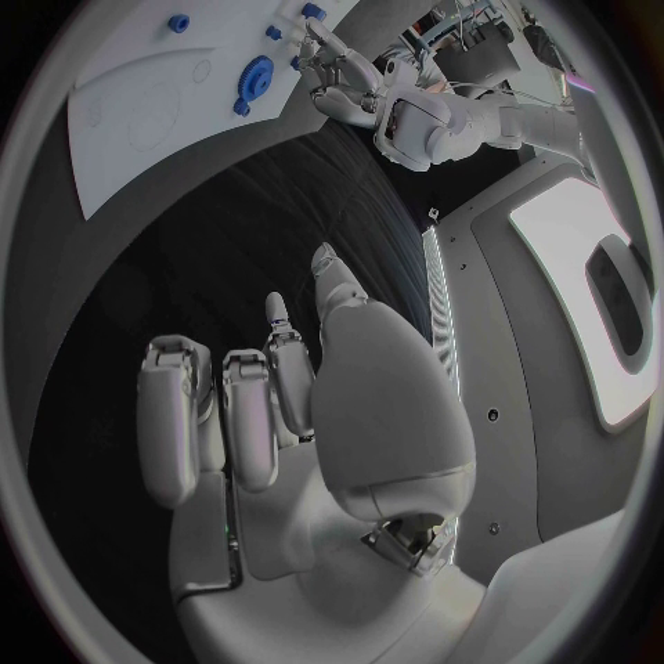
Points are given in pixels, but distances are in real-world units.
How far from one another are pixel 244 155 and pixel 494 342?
69.79 inches

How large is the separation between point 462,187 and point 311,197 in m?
2.50

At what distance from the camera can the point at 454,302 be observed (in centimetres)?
164.4

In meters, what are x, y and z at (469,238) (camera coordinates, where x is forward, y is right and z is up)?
(1.764, 1.738, 0.906)

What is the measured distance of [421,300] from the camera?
5.367ft

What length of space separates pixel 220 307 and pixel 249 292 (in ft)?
0.35

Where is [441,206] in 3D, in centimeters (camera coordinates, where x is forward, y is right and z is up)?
(225.1, 173.6, 150.9)

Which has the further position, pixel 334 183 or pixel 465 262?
pixel 465 262

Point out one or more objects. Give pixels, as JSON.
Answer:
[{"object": "board", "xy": [154, 112]}]

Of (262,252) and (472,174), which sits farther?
(472,174)

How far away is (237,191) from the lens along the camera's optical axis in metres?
0.60

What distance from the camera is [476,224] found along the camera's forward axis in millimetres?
1736

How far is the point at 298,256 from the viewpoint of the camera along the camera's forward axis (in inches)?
28.89

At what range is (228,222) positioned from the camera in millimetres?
557

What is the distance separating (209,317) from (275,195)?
0.55m

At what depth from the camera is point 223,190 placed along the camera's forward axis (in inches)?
21.91

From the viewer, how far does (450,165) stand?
179.1 cm

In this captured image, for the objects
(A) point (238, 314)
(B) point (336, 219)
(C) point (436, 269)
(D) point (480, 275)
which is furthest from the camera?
(C) point (436, 269)
